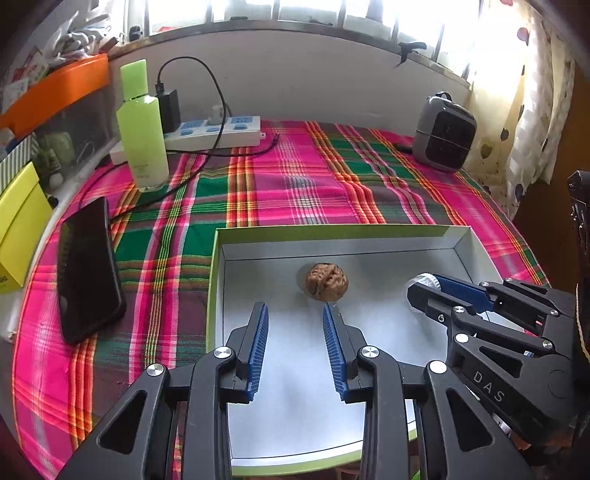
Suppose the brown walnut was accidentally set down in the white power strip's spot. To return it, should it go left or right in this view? right
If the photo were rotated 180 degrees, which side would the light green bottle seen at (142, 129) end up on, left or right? right
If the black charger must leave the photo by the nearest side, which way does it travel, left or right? left
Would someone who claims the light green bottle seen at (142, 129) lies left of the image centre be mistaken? no
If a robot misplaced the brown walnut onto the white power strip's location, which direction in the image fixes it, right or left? right
